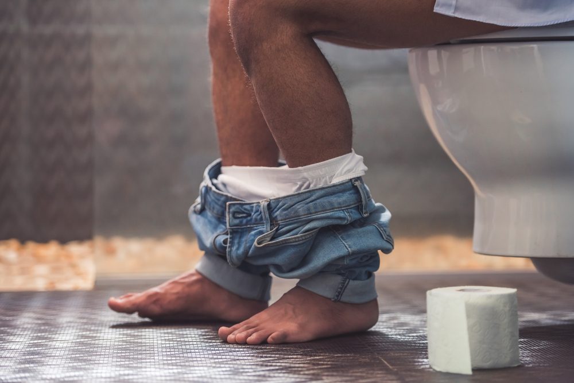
Depth estimate for the rolled denim cuff seen at (x=341, y=287), please. 5 feet
Depth estimate for pixel (x=455, y=72), please. 5 feet
Find the depth of the white underwear seen at (x=286, y=178). 5 feet
Depth estimate for the belt loop seen at (x=362, y=196), please. 5 feet
What's the range from the camera to pixel (x=295, y=62)? 5 feet
How far from the camera would you say pixel (x=219, y=88) is? 6 feet
Tell me the distance from the viewpoint to pixel (x=224, y=305). 6 feet
